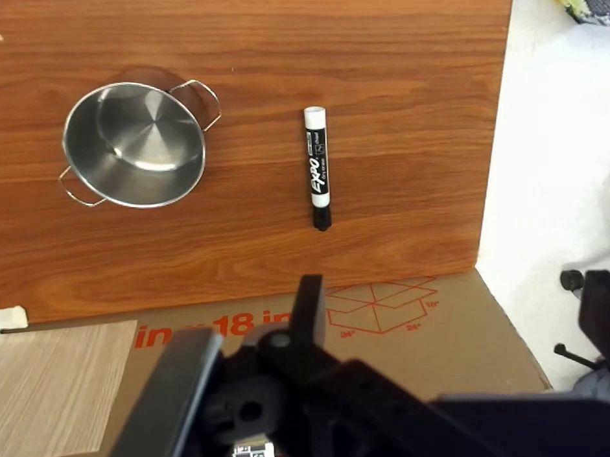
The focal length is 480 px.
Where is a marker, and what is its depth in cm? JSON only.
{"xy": [317, 161], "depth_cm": 42.6}
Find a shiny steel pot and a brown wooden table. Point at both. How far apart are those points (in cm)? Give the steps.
Shiny steel pot: at (83, 139), depth ~ 36.1 cm
Brown wooden table: at (404, 214), depth ~ 49.0 cm
Difference across the image ~ 25.7 cm
Depth difference = 49.0 - 36.1 = 12.9 cm
Straight-line distance = sqrt(difference across the image**2 + depth difference**2) = sqrt(25.7**2 + 12.9**2) = 28.8 cm
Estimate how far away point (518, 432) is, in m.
0.083
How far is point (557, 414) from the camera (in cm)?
8.7
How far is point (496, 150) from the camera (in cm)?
115.1
